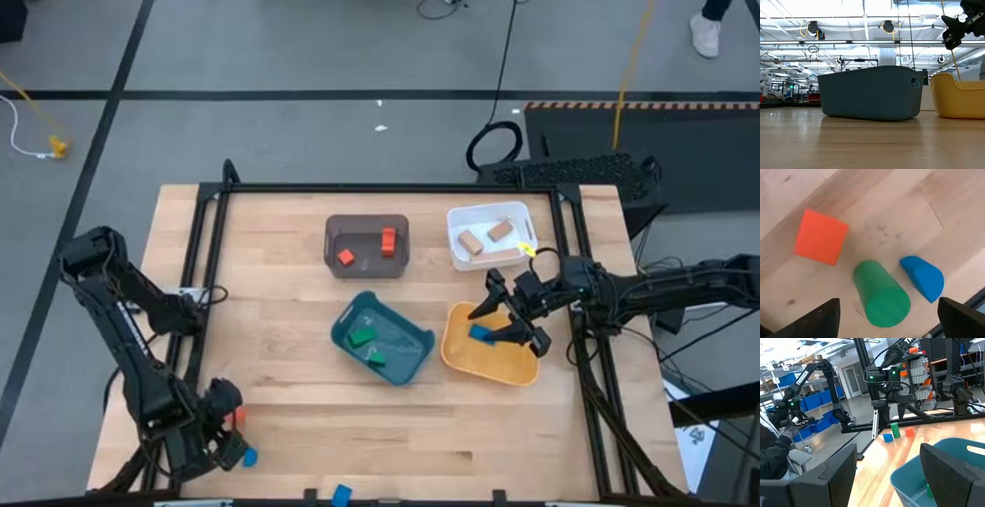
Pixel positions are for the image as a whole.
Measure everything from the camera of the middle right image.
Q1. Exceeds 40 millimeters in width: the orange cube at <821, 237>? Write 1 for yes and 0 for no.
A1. 0

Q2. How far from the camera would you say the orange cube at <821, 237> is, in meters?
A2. 0.122 meters

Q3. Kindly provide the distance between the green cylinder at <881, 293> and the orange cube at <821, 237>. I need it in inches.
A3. 2.1 inches

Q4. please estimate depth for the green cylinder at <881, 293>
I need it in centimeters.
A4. 11.8 centimeters

